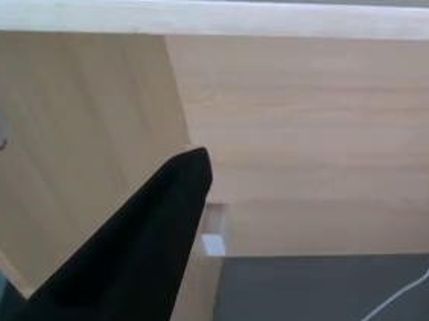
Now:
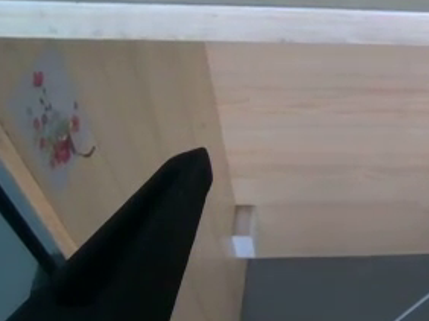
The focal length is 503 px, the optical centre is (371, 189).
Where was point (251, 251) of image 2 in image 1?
[222, 250]
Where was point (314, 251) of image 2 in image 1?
[287, 250]
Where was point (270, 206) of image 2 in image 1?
[239, 204]
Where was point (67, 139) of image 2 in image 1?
out of view
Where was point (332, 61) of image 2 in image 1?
[292, 60]
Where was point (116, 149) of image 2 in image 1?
[43, 143]
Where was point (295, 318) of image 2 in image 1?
[266, 317]
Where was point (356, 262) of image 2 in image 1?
[330, 261]
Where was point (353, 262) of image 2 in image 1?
[327, 261]
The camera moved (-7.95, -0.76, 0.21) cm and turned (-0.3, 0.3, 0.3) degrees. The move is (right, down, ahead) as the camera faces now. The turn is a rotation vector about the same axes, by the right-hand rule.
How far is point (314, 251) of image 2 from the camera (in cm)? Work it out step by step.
Same point in image 1: (287, 250)
Lens distortion: small
Without the rotation = (287, 250) rotated by (0.3, -0.3, -0.3) degrees = (285, 248)
Disparity in x = 285 − 314 = -29 px
Pixels from centre = 285 − 371 = -86 px
Depth = (focal length × move right − pixels from centre × move ahead) ÷ disparity = (503 × (-7.95) − (-86) × 0.21) ÷ (-29) = (-3998.85 − (-18.06)) ÷ (-29) = -3980.79 ÷ (-29) = 137.3 cm
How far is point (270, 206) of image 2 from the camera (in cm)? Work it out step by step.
Same point in image 1: (239, 204)
Lens distortion: small
Without the rotation = (239, 204) rotated by (0.3, -0.3, -0.3) degrees = (236, 202)
Disparity in x = 236 − 270 = -34 px
Pixels from centre = 236 − 371 = -135 px
Depth = (focal length × move right − pixels from centre × move ahead) ÷ disparity = (503 × (-7.95) − (-135) × 0.21) ÷ (-34) = (-3998.85 − (-28.35)) ÷ (-34) = -3970.5 ÷ (-34) = 116.8 cm
